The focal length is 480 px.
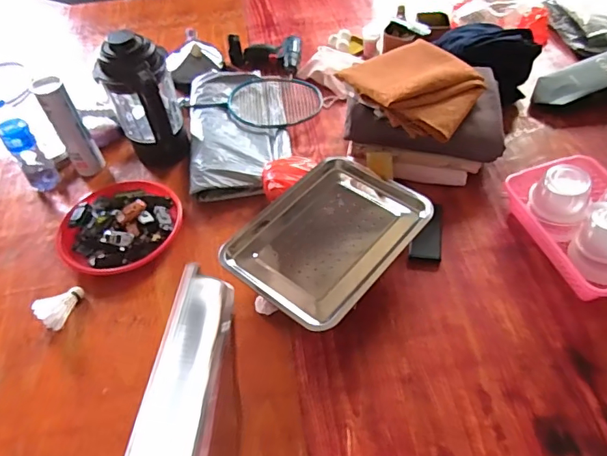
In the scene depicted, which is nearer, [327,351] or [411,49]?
[327,351]

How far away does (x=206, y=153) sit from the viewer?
45.16 inches

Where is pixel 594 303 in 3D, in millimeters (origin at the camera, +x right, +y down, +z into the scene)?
(536, 138, 859)

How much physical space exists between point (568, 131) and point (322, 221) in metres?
0.668

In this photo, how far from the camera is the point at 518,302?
863 mm

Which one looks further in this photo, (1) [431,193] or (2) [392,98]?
(1) [431,193]

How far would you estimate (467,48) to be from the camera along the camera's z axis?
112.3 cm

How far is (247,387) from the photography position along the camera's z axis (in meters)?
0.799

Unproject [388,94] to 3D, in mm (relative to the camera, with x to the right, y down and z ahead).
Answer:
(168, -262, 951)

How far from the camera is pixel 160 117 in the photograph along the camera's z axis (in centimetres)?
105.5

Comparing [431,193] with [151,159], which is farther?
[151,159]

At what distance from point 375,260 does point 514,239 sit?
0.337 m

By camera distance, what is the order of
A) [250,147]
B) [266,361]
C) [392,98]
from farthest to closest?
1. [250,147]
2. [392,98]
3. [266,361]

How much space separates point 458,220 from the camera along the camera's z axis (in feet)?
3.293

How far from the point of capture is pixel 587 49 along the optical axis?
1367 millimetres

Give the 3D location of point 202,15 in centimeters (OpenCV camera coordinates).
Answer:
(-33.5, -70.7, 166.0)

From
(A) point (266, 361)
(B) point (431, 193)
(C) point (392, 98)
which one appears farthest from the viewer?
(B) point (431, 193)

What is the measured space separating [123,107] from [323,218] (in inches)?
20.77

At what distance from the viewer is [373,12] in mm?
1599

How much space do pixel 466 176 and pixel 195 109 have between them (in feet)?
2.273

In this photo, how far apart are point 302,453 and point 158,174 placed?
29.27 inches

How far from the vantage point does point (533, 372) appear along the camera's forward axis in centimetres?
78.4

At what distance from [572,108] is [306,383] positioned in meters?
0.922
